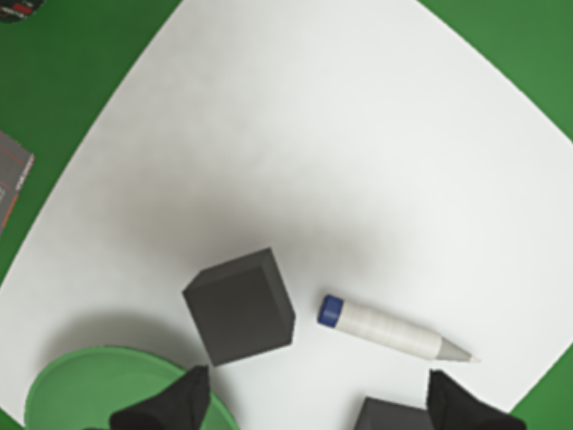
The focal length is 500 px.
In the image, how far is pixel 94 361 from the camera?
0.815 ft

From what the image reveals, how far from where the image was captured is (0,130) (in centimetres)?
25.2

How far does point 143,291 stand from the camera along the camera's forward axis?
25.9 centimetres

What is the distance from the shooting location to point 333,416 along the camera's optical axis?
0.263m

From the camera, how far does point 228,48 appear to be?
23.8 cm

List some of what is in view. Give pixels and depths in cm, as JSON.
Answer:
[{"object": "marker", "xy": [388, 331], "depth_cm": 23.7}, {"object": "cube", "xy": [241, 307], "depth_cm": 21.7}]

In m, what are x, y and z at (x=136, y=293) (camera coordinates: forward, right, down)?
(0.260, -0.080, 0.041)

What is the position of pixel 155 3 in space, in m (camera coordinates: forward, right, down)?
(0.237, -0.067, -0.108)

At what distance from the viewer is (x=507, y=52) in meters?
0.229

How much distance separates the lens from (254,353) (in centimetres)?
21.9

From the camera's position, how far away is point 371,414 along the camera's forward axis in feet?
0.784

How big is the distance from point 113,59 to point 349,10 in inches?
4.77
